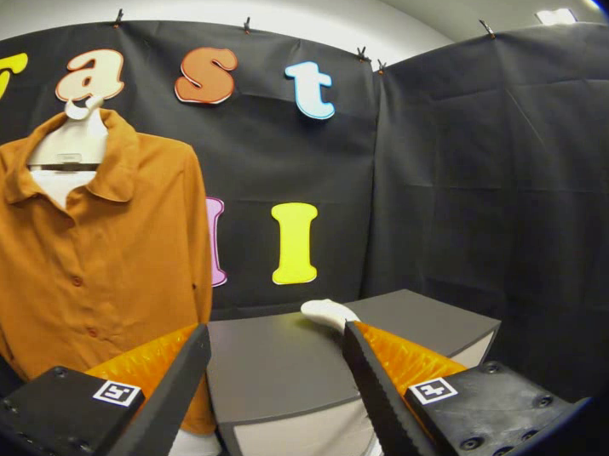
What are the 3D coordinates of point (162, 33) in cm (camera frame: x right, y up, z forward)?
(-47.5, 77.0, 63.7)

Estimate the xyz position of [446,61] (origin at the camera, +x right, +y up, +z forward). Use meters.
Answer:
(0.642, 0.800, 0.879)

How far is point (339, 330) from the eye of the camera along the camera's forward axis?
1.535 ft

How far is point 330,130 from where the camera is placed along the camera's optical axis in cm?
103.0

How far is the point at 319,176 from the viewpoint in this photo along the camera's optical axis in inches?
40.18

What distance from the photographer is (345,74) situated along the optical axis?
3.469 feet

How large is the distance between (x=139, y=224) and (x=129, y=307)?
14.2 centimetres

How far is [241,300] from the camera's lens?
2.971ft

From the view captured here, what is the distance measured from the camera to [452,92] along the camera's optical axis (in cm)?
89.5

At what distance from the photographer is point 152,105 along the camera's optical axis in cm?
68.2

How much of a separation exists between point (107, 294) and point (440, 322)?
23.08 inches

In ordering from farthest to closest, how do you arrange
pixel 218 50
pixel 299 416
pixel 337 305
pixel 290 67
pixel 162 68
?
pixel 290 67, pixel 218 50, pixel 162 68, pixel 337 305, pixel 299 416

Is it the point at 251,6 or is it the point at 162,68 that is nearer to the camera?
the point at 162,68

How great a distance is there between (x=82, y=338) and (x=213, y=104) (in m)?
0.832

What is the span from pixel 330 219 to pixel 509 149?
0.745 m

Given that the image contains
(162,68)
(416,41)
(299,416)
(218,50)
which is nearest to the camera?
(299,416)

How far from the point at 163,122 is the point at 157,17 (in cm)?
55.4

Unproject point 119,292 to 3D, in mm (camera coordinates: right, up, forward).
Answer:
(-259, -111, 325)

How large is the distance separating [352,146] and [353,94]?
11.22 inches

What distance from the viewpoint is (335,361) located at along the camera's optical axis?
0.388m

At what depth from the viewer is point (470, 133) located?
0.860 meters

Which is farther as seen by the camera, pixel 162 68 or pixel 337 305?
pixel 162 68

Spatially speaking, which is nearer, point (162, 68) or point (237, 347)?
point (237, 347)
